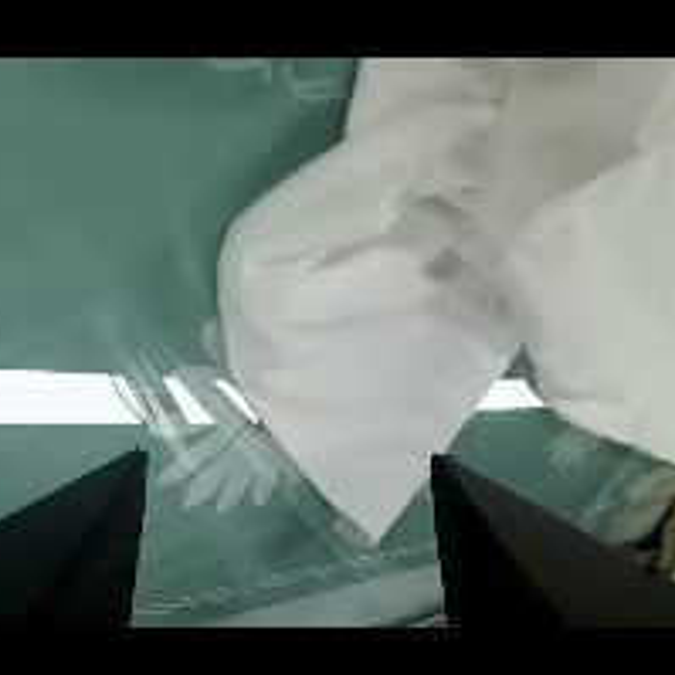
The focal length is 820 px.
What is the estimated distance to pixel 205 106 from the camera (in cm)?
23.0

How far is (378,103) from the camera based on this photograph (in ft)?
0.921

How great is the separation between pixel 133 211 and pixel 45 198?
2.7 cm

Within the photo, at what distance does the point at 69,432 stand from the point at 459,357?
0.203 meters

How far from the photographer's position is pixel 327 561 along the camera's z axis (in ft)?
1.393

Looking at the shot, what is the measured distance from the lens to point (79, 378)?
0.252 m

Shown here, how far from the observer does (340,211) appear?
0.964ft

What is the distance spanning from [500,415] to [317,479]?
0.140 m

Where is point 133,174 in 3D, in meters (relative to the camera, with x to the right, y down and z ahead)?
(-0.057, -0.046, 0.227)

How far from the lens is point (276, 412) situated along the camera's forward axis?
324mm

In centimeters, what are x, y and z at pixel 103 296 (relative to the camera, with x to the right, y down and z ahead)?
(-7.0, -1.2, 24.2)

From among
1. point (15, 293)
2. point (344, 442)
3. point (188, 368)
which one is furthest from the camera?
point (344, 442)

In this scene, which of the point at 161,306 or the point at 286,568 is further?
the point at 286,568

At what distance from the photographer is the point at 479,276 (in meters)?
0.370

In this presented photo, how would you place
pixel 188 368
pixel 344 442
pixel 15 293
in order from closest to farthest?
pixel 15 293
pixel 188 368
pixel 344 442

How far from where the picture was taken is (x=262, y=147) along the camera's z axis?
0.251 m

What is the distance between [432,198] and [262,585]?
8.02 inches

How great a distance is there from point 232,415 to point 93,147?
0.128m

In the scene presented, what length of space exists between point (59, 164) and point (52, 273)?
0.032m

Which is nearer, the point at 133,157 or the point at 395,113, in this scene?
the point at 133,157

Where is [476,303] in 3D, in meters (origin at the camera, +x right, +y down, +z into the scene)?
(0.064, -0.016, 0.381)

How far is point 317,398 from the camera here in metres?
0.342

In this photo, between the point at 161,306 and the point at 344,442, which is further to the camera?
the point at 344,442
